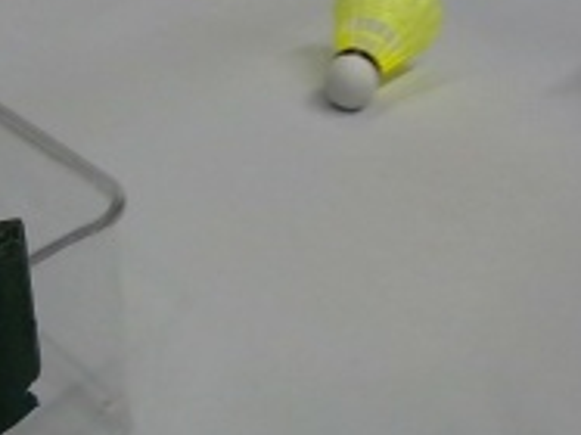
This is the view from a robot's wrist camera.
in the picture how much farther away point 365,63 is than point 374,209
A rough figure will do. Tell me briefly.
I'd say 6 cm.

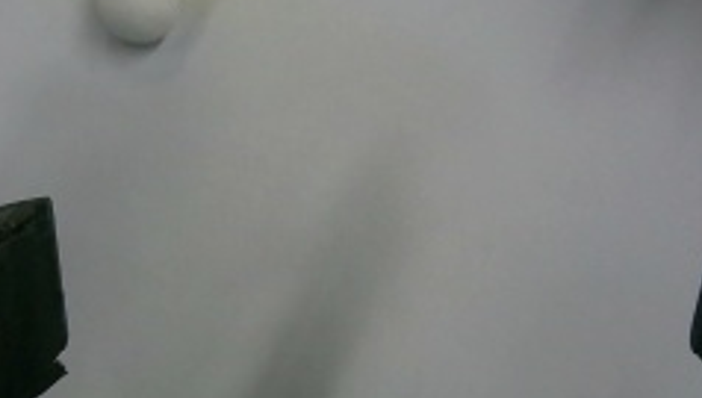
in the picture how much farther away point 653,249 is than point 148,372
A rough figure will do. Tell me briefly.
I'd say 5 cm.

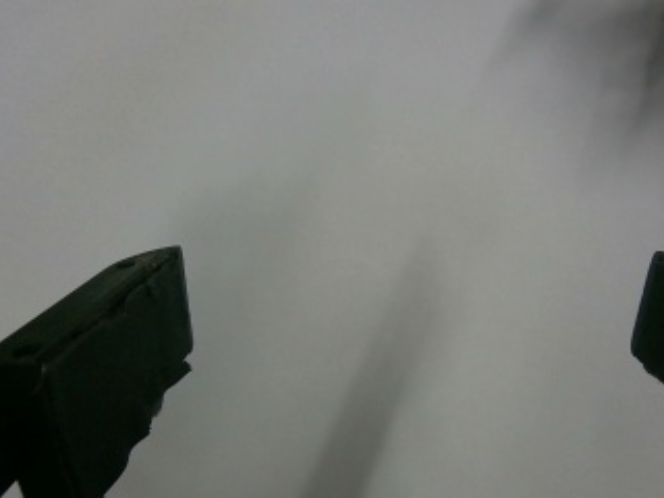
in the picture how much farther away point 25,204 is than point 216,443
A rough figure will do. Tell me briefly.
I'd say 4 cm.

